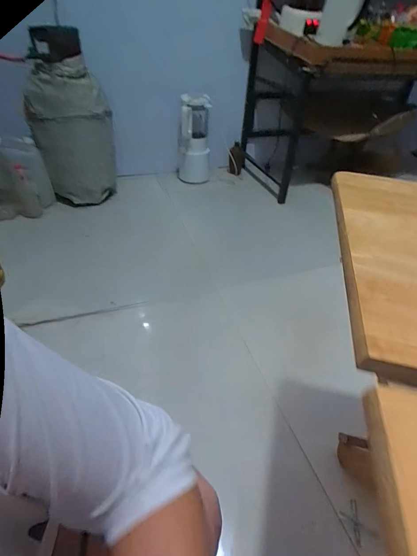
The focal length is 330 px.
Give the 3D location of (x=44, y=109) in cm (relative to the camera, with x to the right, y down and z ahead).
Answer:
(-76.3, -78.6, 151.7)

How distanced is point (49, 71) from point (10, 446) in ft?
5.910

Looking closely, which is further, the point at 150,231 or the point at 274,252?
the point at 274,252

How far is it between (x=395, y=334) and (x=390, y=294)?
53 millimetres

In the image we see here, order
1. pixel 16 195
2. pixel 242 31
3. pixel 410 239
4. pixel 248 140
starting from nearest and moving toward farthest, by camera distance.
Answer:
pixel 410 239 → pixel 16 195 → pixel 242 31 → pixel 248 140

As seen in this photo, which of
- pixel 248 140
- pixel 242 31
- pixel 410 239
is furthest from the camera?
pixel 248 140

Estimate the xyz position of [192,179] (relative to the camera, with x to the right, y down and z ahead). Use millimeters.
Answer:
(-101, -632, 2086)

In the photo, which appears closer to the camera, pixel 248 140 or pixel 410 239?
pixel 410 239

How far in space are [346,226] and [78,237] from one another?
162.5 centimetres

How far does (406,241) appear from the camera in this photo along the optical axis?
368 mm

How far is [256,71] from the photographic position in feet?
5.900

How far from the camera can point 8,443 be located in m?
0.203

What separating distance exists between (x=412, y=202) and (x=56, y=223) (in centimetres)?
167.5

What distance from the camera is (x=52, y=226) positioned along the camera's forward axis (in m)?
1.707

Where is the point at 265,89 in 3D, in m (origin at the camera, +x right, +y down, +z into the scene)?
(0.331, -1.095, 1.891)

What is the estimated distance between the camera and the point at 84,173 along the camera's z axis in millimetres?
1711

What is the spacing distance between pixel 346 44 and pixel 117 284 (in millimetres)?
1635

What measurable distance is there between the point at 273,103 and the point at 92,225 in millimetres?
1281

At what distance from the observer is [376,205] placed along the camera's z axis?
0.432 metres

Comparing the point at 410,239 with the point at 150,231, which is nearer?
the point at 410,239

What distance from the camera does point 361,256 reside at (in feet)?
1.088

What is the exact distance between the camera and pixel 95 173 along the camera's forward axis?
1.725 m

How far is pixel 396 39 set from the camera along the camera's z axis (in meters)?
1.596
